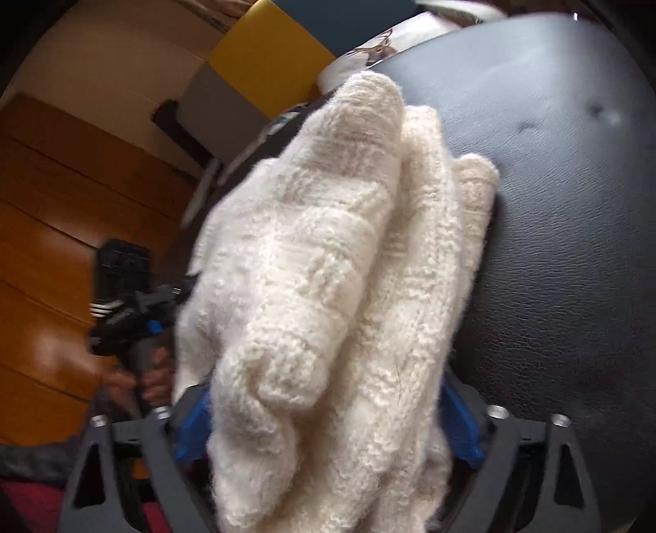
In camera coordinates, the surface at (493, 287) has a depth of 10.1 cm.
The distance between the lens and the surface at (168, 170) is 133.9 cm.
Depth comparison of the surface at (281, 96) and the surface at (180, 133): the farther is the surface at (180, 133).
